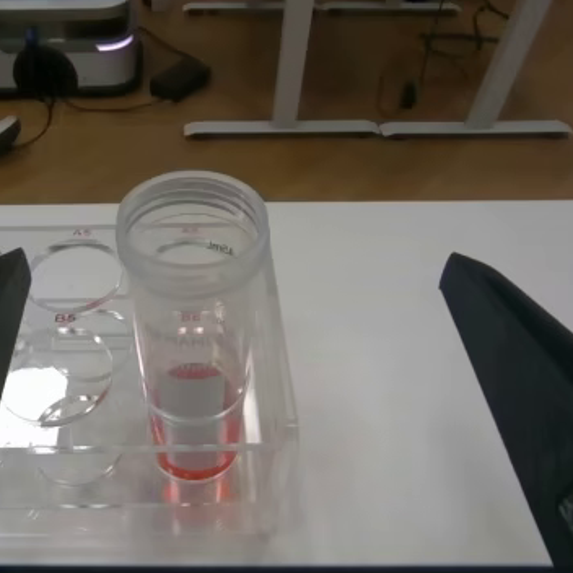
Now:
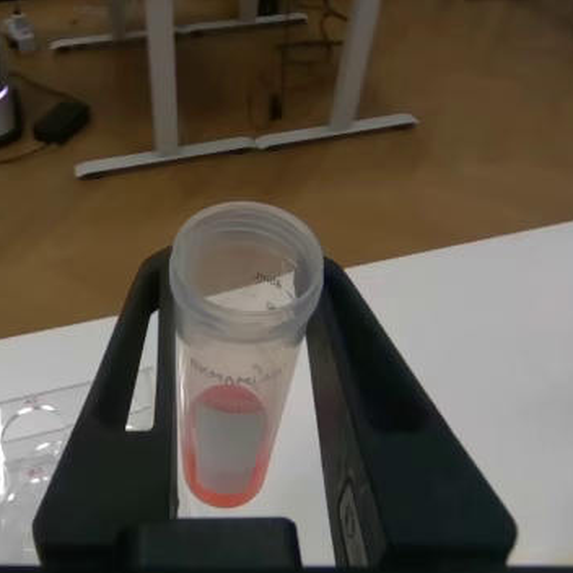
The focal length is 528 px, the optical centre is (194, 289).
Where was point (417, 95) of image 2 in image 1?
out of view
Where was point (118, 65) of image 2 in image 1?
[248, 34]
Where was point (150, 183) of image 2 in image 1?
[259, 152]
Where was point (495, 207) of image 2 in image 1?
out of view
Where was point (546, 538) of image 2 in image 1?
out of view
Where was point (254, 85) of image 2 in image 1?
[388, 71]
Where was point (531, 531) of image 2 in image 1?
out of view
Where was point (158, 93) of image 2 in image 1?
[286, 57]
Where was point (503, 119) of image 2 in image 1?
out of view
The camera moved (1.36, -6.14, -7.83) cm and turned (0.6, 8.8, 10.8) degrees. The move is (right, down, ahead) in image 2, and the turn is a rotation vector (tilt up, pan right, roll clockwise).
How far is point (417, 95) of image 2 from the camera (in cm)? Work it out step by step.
In image 1: out of view, so can't triangulate
Depth by eye ≈ 197.4 cm
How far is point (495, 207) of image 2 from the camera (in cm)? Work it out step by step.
In image 1: out of view, so can't triangulate
Depth by eye ≈ 153.7 cm
